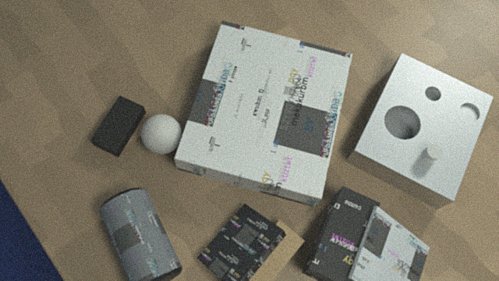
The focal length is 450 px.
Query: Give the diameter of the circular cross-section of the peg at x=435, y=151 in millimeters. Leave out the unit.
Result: 21
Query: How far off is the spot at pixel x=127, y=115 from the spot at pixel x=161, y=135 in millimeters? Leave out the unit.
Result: 76
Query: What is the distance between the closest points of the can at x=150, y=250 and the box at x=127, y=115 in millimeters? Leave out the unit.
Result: 69
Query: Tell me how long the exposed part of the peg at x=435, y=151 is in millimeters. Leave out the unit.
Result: 20
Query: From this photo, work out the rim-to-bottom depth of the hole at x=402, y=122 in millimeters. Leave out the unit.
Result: 38
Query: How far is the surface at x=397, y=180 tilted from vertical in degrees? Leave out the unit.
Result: 0
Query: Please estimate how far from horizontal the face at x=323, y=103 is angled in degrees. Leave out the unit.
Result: 0
